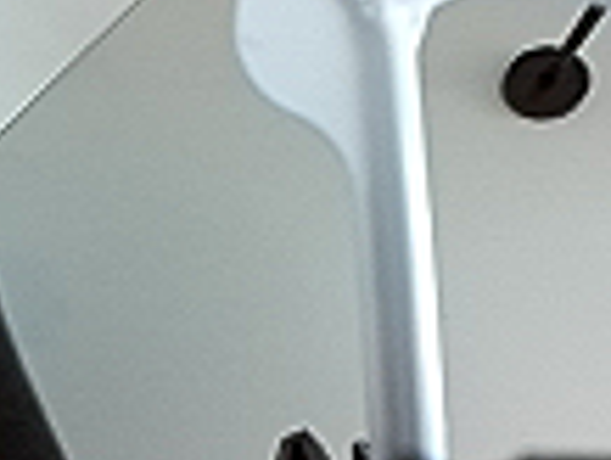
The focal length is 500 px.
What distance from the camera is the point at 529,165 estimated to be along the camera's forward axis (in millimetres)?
405

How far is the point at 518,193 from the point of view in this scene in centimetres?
39.9

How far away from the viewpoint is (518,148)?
40.7cm

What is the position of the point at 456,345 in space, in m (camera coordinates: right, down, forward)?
(0.105, 0.081, 0.371)

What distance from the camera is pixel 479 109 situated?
16.30 inches

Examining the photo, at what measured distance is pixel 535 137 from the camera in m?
0.409

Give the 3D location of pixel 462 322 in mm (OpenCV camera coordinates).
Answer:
(110, 66, 376)

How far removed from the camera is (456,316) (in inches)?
14.82

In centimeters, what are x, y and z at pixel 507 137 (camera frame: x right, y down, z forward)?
(15.1, -7.0, 41.0)

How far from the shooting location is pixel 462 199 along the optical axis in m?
0.398

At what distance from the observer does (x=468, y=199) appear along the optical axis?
398mm

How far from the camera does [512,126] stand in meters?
0.411
